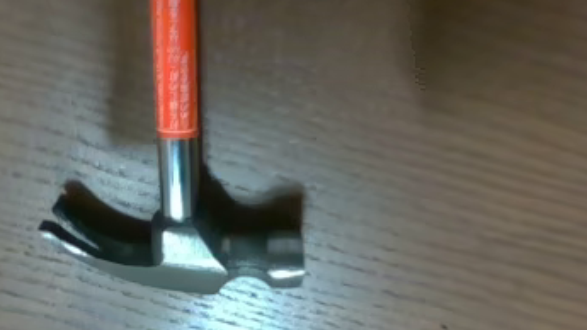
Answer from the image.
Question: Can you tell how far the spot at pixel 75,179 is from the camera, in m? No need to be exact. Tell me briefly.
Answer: The depth of the spot at pixel 75,179 is 0.14 m.

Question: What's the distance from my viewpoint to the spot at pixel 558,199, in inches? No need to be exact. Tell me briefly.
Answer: In camera coordinates, the spot at pixel 558,199 has a depth of 6 in.

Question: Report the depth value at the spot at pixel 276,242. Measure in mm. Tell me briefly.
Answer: The z-distance from the camera to the spot at pixel 276,242 is 137 mm.

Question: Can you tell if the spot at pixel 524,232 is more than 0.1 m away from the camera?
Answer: Yep

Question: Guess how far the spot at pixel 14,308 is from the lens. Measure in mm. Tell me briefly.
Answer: Along the camera's viewing axis, the spot at pixel 14,308 is 152 mm out.

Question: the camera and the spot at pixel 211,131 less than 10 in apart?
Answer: Yep

